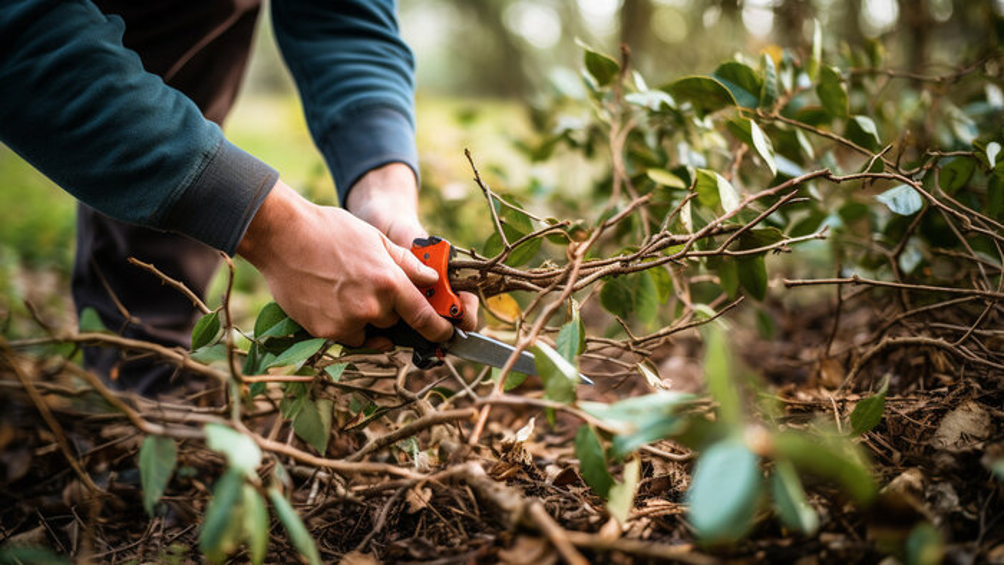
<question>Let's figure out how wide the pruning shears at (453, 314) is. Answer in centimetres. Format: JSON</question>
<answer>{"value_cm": 6}</answer>
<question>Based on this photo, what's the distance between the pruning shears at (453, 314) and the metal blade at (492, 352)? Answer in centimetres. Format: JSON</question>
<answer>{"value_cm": 5}</answer>
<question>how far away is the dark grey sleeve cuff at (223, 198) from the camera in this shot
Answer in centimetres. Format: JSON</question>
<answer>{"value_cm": 52}</answer>
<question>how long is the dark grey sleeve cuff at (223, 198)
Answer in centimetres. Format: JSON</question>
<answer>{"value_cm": 8}</answer>
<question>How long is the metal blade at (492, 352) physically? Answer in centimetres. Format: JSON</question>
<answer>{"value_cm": 12}</answer>
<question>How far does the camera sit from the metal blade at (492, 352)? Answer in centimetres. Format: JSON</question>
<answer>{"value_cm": 57}</answer>
